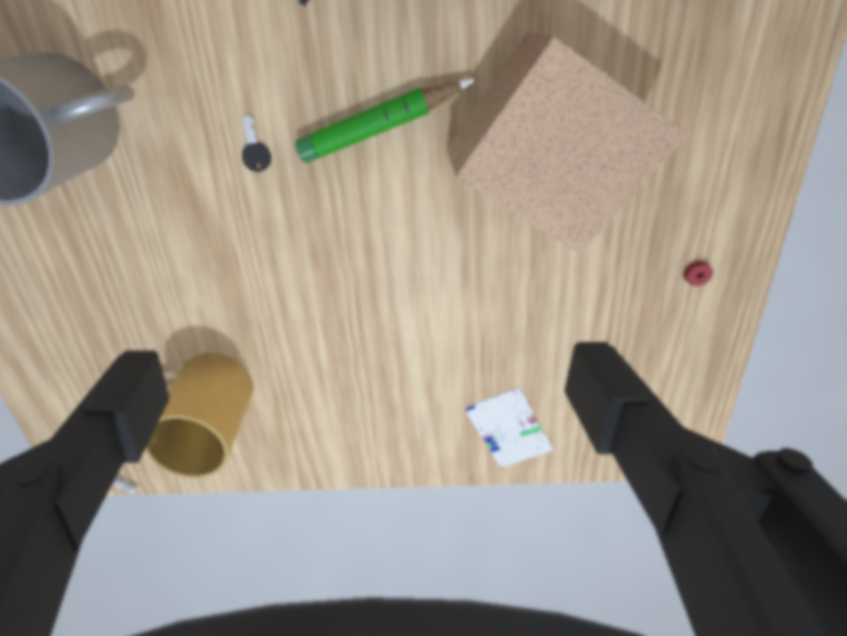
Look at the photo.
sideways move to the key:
0.08 meters left
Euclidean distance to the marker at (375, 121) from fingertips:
0.25 meters
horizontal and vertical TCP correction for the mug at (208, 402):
0.12 meters left / 0.20 meters down
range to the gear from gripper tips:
0.37 meters
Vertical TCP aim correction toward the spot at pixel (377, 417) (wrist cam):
down
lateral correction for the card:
right
